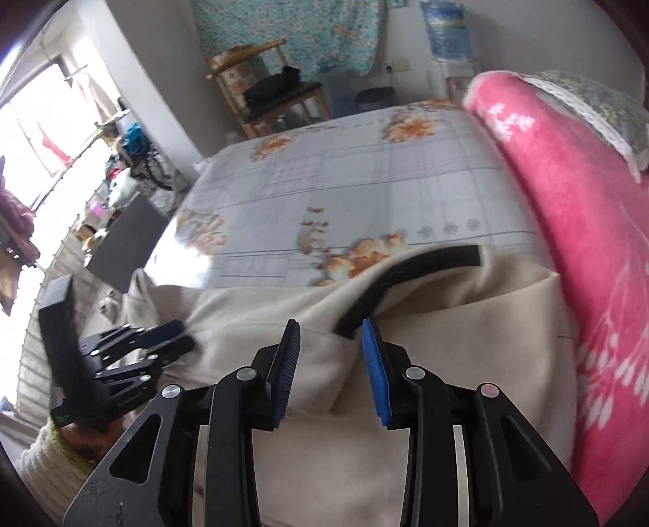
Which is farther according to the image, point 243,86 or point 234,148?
point 243,86

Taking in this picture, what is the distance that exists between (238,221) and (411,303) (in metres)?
0.28

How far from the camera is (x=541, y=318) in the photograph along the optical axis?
0.12m

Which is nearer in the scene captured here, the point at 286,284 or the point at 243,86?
the point at 286,284

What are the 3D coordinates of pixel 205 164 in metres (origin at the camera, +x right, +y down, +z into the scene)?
(-0.776, -0.624, 1.305)

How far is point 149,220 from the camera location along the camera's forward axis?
1145 millimetres

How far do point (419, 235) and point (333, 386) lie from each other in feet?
0.52

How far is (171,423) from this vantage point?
0.156ft

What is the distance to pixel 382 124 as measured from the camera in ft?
1.26

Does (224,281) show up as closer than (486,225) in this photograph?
No

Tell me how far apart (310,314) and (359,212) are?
0.15 metres

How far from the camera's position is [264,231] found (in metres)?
0.31

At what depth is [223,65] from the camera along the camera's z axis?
88.5 cm

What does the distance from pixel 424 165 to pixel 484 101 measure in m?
0.25

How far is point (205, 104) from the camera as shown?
127.3 centimetres

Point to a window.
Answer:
(61, 142)

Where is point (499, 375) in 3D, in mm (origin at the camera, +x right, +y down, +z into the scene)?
(106, 69, 120)

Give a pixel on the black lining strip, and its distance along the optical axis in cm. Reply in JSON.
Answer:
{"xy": [405, 267], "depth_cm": 16.4}

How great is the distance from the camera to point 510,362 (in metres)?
0.12
